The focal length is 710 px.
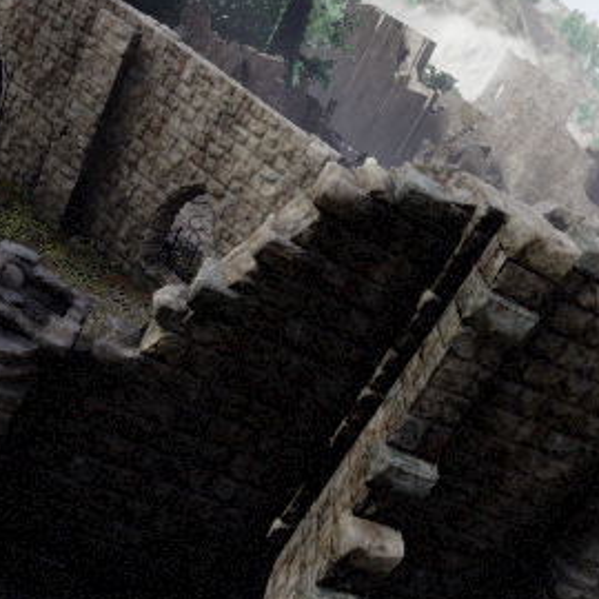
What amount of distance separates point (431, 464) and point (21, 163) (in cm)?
1890

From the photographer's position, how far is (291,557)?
10.4 meters

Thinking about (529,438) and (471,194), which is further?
(529,438)

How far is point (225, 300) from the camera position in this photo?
31.2ft

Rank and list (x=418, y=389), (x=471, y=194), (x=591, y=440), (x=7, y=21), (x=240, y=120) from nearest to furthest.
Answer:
(x=418, y=389), (x=471, y=194), (x=591, y=440), (x=240, y=120), (x=7, y=21)

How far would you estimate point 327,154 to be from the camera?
61.0 feet

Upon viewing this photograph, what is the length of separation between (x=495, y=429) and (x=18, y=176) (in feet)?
61.0

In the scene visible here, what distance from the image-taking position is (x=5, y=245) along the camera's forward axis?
10377 millimetres

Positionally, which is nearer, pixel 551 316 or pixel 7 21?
pixel 551 316

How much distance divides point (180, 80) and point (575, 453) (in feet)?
49.0

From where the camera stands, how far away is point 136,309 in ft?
67.9

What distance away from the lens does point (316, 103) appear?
5054cm

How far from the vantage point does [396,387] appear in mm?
9617

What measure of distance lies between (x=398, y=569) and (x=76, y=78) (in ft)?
54.8

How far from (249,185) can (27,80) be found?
8.05m

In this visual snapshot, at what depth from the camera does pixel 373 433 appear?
9.59 meters

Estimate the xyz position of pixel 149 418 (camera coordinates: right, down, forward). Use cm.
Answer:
(-200, 170, 1043)

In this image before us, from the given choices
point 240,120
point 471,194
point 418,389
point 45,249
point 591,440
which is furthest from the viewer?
point 45,249

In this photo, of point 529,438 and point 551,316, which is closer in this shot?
point 551,316

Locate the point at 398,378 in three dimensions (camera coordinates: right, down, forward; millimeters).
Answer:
(1418, 1105, 9696)

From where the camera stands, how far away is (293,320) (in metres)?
9.74

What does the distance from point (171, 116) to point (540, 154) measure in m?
60.9

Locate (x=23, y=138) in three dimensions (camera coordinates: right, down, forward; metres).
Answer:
(-8.01, -4.75, 23.70)
